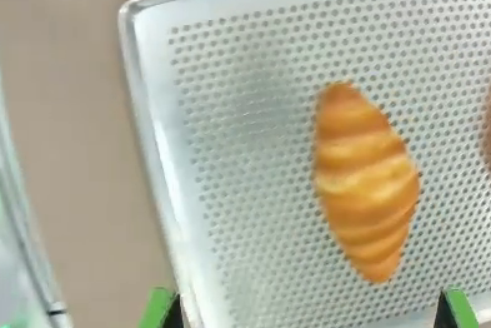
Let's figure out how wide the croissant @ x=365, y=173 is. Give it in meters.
Around 0.065 metres, I'd say.
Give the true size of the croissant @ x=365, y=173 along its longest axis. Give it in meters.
It measures roughly 0.125 metres.
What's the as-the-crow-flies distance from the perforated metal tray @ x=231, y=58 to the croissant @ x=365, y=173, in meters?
They're about 0.118 metres apart.
